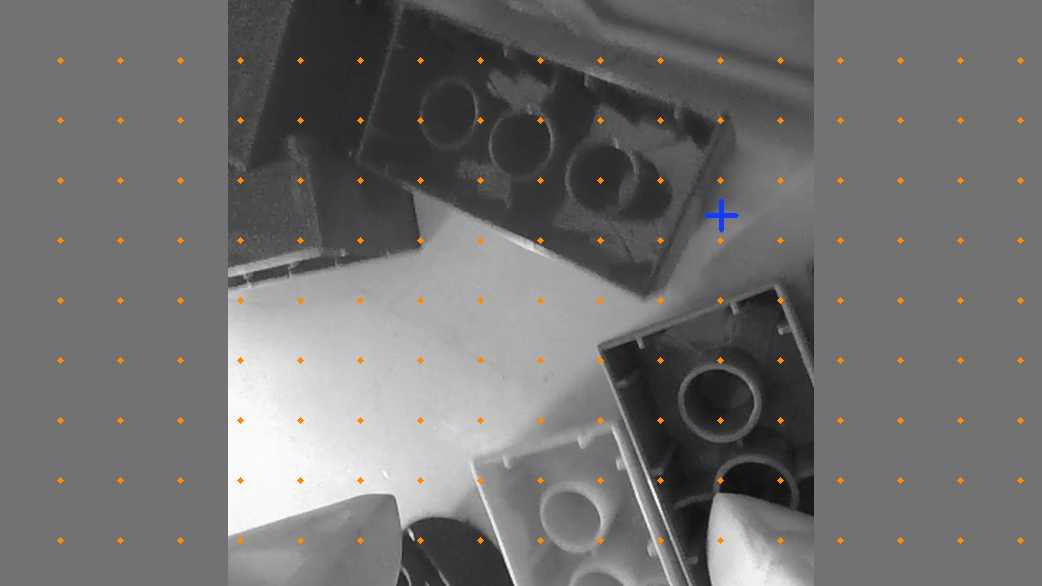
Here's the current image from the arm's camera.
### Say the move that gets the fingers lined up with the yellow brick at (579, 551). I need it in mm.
4 mm right, then 11 mm down

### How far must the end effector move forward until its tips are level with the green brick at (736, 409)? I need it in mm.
8 mm

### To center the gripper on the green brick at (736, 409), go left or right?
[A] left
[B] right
B

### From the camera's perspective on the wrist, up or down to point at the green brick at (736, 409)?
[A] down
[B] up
B

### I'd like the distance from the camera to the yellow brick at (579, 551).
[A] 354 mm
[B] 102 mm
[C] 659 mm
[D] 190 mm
B

